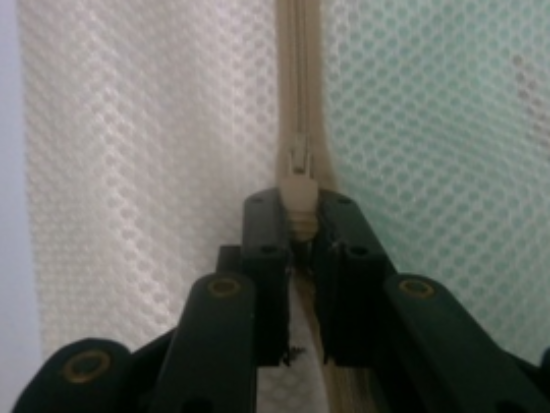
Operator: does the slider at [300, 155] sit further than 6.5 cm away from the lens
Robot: yes
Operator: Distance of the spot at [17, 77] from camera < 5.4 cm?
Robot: no
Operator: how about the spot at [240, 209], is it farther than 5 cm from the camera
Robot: yes
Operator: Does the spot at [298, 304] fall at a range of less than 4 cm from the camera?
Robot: no
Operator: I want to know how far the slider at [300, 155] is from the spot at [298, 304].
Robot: 3.5 cm
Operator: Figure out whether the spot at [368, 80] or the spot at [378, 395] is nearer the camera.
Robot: the spot at [378, 395]
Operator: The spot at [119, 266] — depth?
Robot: 11.0 cm
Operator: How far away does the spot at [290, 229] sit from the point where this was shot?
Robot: 9.1 cm
